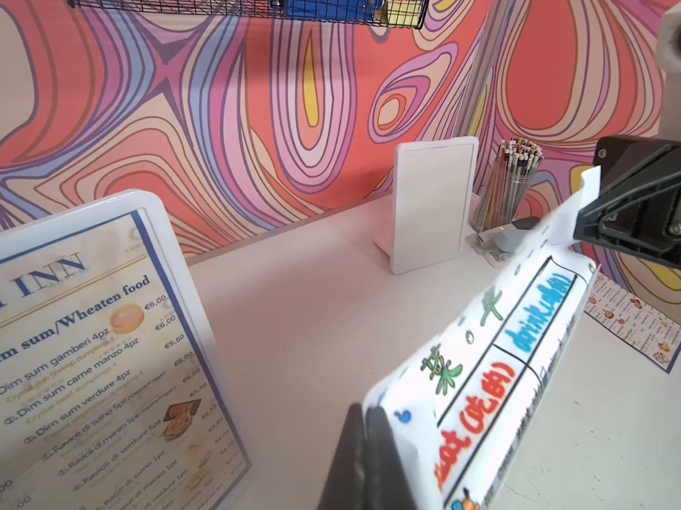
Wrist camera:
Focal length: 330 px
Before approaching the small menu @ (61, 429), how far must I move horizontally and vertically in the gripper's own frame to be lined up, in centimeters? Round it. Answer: 18 cm to the left, then 9 cm down.
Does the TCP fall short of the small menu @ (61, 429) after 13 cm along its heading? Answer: No.
